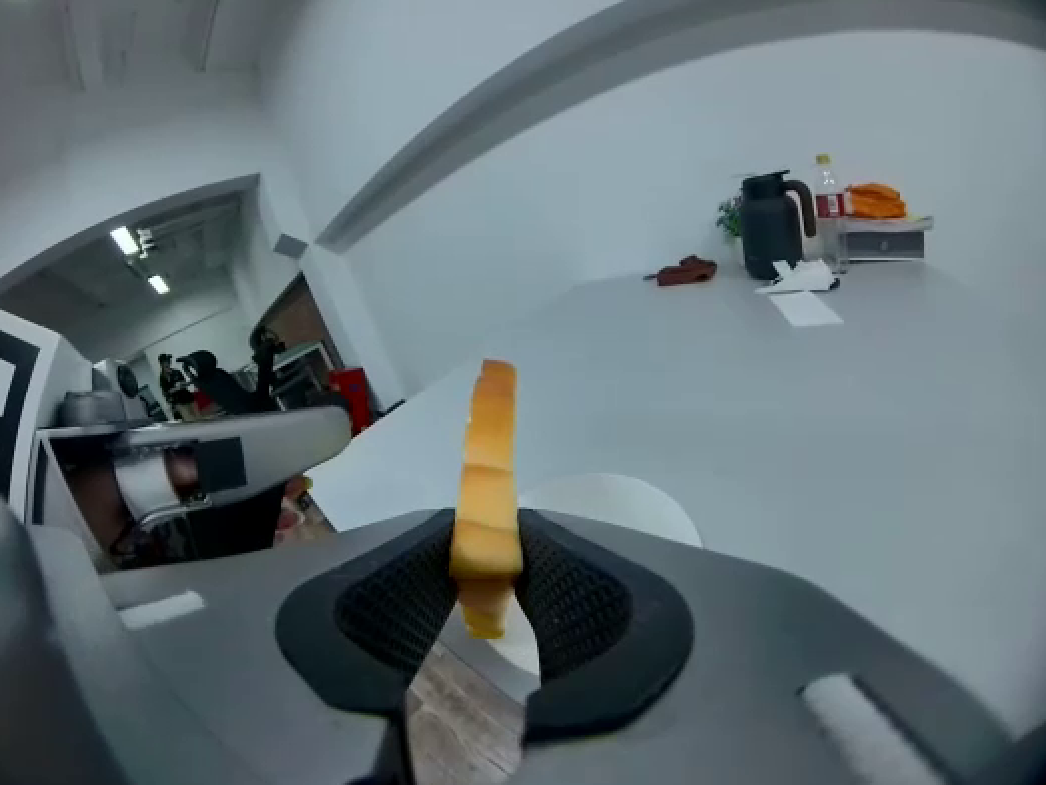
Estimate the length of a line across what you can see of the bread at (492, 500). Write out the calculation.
True size ≈ 2.1 cm
Edges: (458, 500), (516, 500)
Apparent size = 516 - 458 = 58 px
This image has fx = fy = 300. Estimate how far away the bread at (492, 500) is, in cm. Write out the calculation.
Depth = focal length · true size / apparent size = 300 · 2.1 / 58 = 10.9 cm
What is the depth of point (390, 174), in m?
1.226
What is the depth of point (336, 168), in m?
1.328
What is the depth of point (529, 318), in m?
0.788
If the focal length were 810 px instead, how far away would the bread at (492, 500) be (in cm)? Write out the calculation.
Depth = focal length · true size / apparent size = 810 · 2.1 / 58 = 29.3 cm
